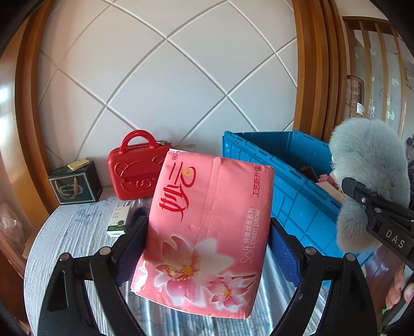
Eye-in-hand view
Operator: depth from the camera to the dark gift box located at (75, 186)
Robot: 56 cm
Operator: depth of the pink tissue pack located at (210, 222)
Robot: 10 cm
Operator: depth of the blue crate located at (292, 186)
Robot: 29 cm
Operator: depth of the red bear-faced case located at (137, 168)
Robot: 60 cm
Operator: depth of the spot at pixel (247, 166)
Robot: 11 cm
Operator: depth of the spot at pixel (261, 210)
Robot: 10 cm
